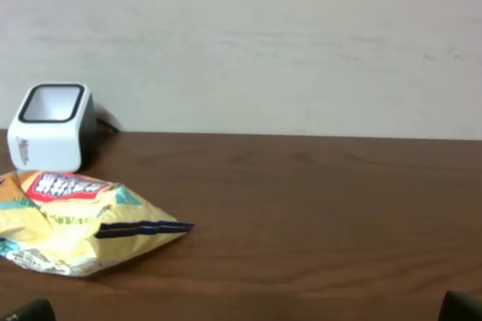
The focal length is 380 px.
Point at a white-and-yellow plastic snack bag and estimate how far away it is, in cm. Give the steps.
Location: (65, 223)
Edge pixels: (50, 273), (65, 173)
Size in the image = sqrt((65 - 50)**2 + (273 - 173)**2) = 101 px
Physical size ~ 9.5 cm
Depth = focal length * physical size / size in the image = 380 * 9.5 / 101 = 35.7 cm
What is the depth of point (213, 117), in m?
0.602
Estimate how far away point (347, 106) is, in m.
0.589
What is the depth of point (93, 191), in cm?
33.8
